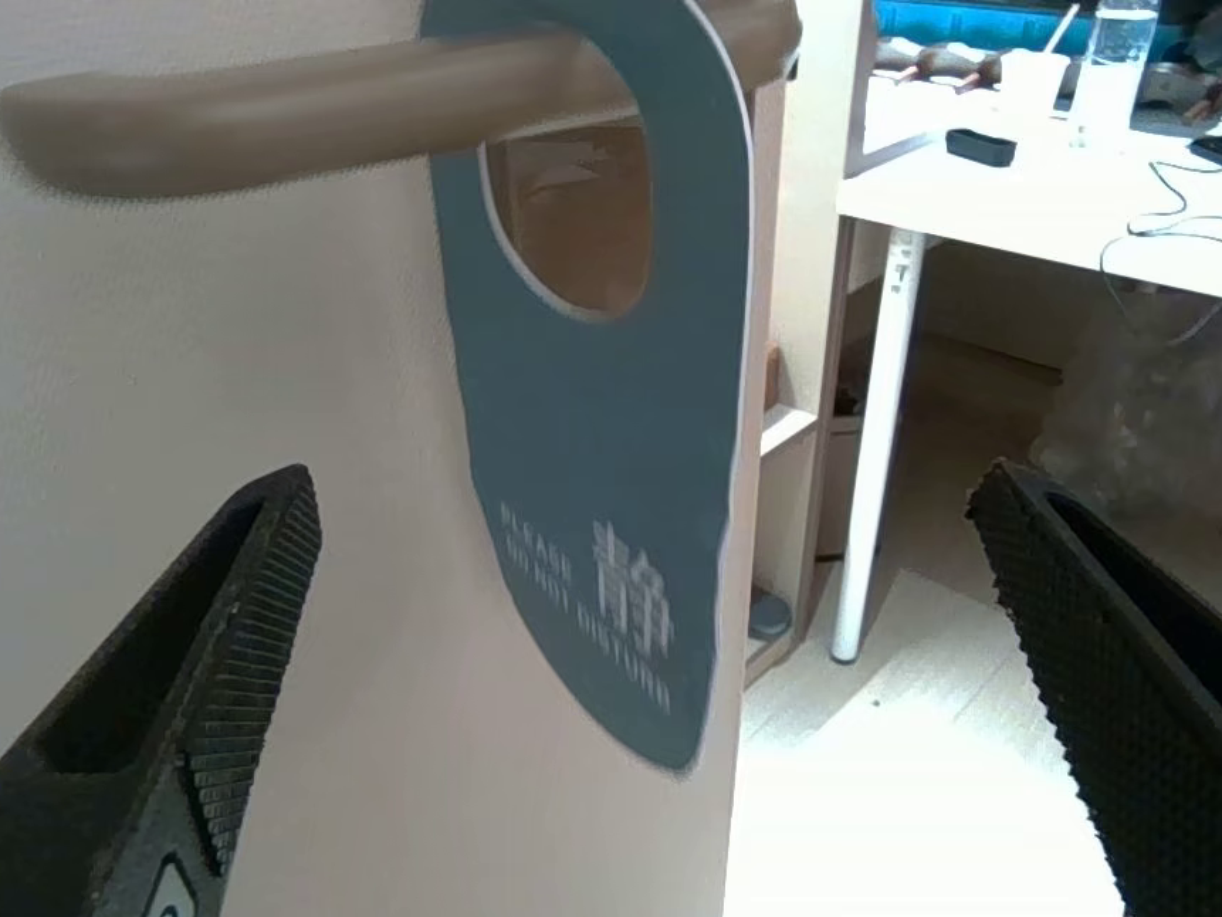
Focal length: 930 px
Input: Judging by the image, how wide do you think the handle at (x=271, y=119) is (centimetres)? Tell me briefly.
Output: The true width of the handle at (x=271, y=119) is 1.7 centimetres.
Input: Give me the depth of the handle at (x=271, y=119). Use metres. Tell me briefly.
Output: The handle at (x=271, y=119) appears at a camera distance of 0.130 metres.
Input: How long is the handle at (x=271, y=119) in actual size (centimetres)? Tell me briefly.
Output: Measured along its longest side, the handle at (x=271, y=119) is about 9.1 centimetres.
